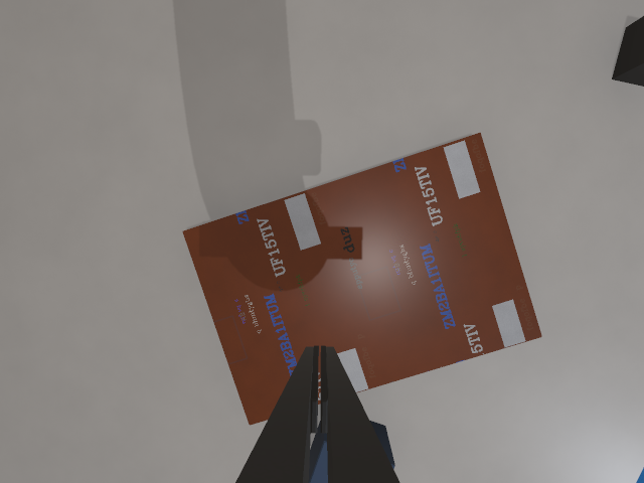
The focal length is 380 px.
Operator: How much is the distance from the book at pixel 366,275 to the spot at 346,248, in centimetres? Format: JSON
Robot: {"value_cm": 2.5}
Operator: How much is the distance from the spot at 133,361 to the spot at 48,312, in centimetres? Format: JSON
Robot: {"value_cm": 7.9}
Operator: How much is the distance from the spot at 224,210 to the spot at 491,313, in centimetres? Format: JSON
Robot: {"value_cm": 21.6}
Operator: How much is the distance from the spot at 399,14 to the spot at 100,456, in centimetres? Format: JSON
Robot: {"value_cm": 42.3}
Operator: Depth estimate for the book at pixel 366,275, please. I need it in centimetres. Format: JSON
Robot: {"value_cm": 28.4}
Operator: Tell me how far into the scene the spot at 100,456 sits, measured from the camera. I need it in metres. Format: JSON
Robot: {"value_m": 0.317}
